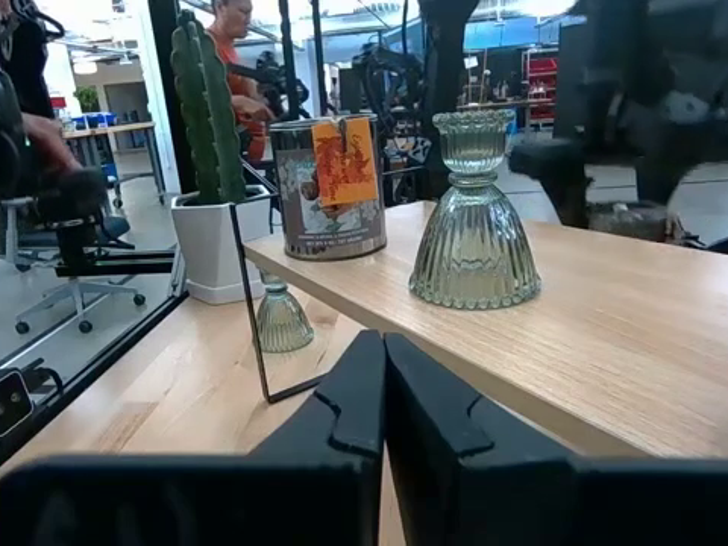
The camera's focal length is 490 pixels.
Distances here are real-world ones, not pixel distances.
What distance is there between the spot at <668, 364> and the spot at <467, 337>?
Approx. 0.075 metres
So how far away from us is the spot at <228, 254> in this picture?
Approx. 0.650 metres
Distance of the spot at <686, 103> relative to the spot at <299, 335>?
Approx. 0.406 metres
